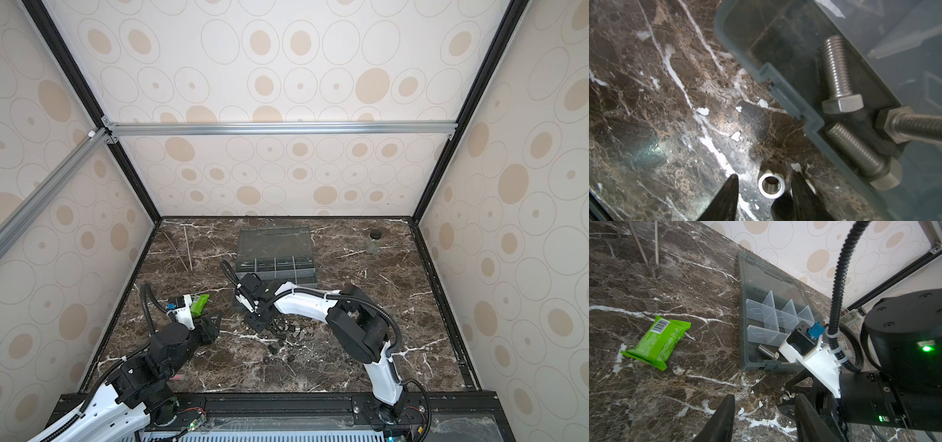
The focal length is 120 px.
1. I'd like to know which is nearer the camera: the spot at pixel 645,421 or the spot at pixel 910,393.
spot at pixel 910,393
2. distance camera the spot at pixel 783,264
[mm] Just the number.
605
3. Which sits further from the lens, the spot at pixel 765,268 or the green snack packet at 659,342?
spot at pixel 765,268
